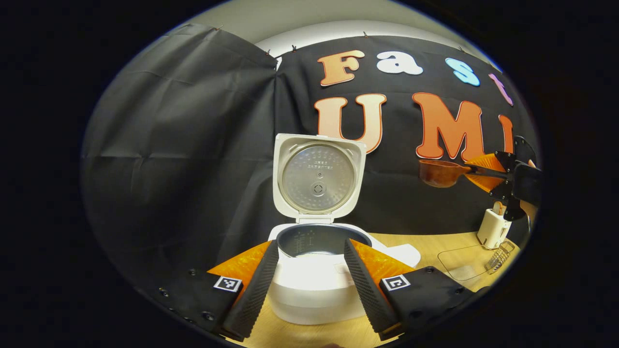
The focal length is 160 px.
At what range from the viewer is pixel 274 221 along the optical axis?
75.4 cm

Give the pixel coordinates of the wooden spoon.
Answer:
(440, 173)

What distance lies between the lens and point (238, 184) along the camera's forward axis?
656 mm

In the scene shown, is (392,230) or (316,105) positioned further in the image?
(316,105)

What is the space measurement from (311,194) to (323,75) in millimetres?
735

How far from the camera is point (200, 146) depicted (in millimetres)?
482

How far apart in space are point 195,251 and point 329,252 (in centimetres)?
54.1

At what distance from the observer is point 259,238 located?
2.296 ft

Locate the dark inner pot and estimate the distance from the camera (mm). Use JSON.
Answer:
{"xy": [316, 239], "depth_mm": 400}

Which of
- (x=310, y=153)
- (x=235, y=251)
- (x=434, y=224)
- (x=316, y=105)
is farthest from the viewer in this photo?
(x=316, y=105)

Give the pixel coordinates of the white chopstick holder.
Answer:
(493, 227)

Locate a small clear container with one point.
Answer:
[500,256]

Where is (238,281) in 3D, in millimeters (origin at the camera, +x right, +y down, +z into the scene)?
(-42, 69, 64)

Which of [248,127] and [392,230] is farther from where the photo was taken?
[248,127]

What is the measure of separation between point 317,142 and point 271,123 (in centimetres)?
56.4

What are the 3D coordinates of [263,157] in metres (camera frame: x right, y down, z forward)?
(-0.234, -0.118, 0.758)

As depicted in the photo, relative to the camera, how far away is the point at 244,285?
65 mm

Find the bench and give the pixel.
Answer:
[435,244]

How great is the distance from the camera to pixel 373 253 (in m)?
0.11

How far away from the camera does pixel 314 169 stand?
39.2 cm

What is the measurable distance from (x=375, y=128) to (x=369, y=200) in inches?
13.20

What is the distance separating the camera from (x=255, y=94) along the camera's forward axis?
2.348 feet

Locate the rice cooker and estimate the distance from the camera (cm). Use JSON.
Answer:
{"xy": [314, 285], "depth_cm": 11.6}
